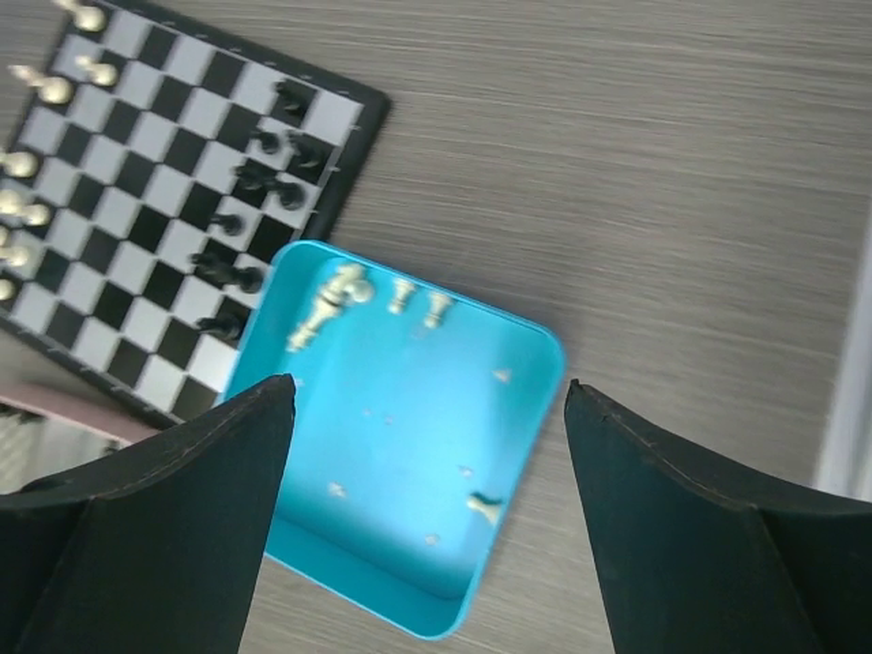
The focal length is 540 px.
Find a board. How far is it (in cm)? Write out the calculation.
Location: (141, 156)
Edges: (82, 377), (239, 38)
Apparent size = √((239 - 82)² + (377 - 38)²) = 374 px
Physical size ≈ 27.7 cm
Distance from the camera = focal length · physical size / apparent size = 540 · 27.7 / 374 = 40.0 cm
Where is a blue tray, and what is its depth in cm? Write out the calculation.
Location: (418, 418)
Edges: (313, 579), (432, 285)
Apparent size = √((432 - 313)² + (579 - 285)²) = 317 px
Physical size ≈ 19.4 cm
Distance from the camera = focal length · physical size / apparent size = 540 · 19.4 / 317 = 33.0 cm
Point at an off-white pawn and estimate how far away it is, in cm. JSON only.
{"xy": [101, 74], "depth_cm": 40.3}
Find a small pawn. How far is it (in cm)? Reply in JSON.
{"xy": [433, 316], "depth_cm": 34.6}
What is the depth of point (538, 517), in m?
0.336
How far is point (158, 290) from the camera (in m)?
0.385
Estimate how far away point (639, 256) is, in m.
0.336
